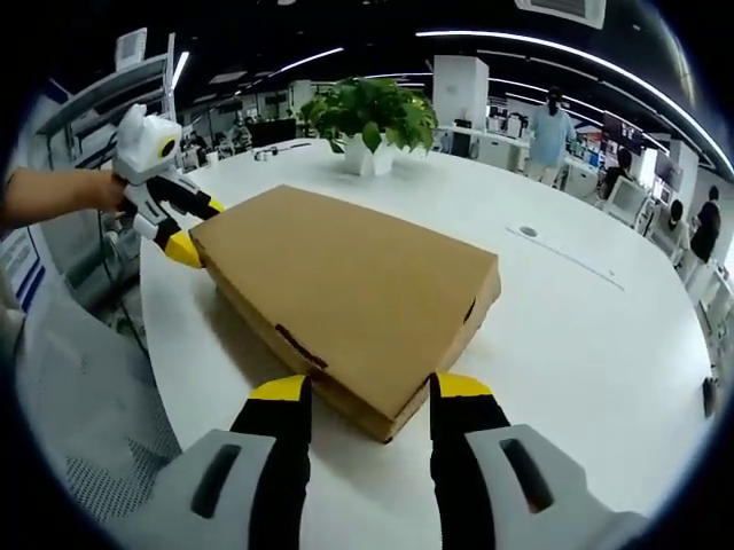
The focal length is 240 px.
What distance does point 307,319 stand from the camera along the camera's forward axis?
0.128m

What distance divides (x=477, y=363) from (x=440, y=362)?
122mm

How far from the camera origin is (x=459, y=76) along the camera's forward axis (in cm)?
368.7

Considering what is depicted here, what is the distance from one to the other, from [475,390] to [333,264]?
11.9 cm

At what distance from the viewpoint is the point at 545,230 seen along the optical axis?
1.350 ft

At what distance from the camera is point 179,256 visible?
7.21 inches

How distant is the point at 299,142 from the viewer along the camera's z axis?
1343 mm

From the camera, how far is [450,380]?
0.306ft

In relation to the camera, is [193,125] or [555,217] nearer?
[555,217]

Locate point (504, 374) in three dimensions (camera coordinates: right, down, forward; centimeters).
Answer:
(12.8, 9.7, 18.6)

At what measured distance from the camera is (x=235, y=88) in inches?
168.47

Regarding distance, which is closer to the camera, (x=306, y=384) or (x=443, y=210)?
(x=306, y=384)

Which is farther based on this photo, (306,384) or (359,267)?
(359,267)

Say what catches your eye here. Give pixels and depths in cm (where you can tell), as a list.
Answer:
- potted plant (367, 115): 50.4 cm
- round cable port (528, 232)
- grey mesh chair (69, 390)

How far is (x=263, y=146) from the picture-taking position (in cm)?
248.8

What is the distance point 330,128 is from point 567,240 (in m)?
0.641

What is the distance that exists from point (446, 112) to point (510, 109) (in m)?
2.031

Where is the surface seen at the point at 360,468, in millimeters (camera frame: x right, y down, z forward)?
(-5, 143, 132)
